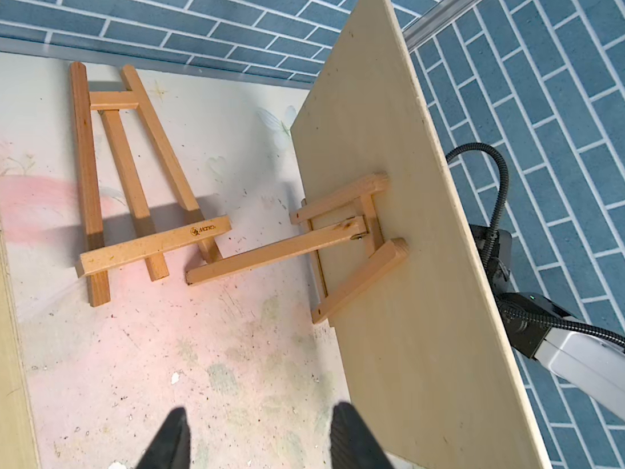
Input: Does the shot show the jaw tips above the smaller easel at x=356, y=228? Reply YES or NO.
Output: NO.
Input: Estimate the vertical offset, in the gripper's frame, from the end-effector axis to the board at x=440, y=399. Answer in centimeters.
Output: Down 22.5cm.
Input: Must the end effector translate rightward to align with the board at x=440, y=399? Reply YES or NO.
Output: YES.
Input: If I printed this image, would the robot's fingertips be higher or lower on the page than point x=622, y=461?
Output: Higher.
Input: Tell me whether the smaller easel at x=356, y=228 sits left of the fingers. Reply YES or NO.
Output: NO.
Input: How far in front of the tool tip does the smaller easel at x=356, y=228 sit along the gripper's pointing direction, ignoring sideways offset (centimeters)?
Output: Around 29.5cm.
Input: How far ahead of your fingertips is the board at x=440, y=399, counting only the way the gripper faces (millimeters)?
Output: Around 168mm.
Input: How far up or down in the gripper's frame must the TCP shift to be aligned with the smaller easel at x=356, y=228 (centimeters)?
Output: Down 13.5cm.
